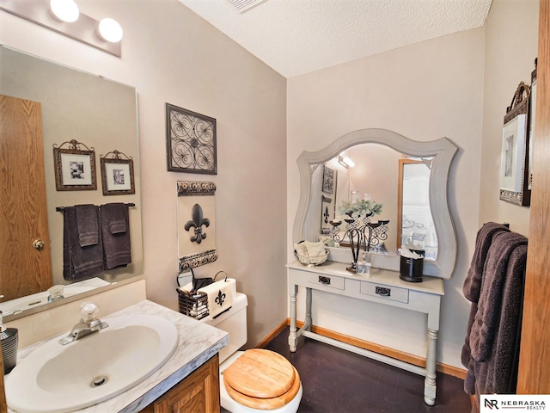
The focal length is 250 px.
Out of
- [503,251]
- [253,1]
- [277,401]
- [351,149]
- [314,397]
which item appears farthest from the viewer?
[351,149]

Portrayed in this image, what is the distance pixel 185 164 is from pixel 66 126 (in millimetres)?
600

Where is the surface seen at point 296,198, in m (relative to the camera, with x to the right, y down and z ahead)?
(0.22, -0.08, 2.54)

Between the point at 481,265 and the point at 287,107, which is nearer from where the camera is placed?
the point at 481,265

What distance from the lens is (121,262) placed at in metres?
1.27

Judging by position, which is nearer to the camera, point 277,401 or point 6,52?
point 6,52

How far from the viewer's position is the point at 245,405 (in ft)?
3.92

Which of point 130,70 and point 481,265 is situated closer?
point 481,265

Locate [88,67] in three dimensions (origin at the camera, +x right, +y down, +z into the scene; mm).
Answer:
(-857, -639, 1145)

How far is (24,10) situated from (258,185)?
62.4 inches

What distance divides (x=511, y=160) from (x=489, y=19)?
1.15 m

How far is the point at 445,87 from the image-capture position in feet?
6.08

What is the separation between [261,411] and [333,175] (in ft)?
5.88

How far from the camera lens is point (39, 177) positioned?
1001 millimetres

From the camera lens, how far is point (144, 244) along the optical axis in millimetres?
1377

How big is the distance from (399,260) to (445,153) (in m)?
0.88

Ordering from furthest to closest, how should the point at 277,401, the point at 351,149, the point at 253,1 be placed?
the point at 351,149 > the point at 253,1 > the point at 277,401

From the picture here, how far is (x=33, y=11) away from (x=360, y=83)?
2080 mm

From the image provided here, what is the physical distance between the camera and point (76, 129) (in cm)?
110

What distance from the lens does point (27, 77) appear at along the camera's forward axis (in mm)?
967

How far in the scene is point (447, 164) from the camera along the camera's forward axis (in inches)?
71.8

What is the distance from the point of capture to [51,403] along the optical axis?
684 millimetres

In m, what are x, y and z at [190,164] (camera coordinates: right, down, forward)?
(-0.54, -0.27, 1.59)
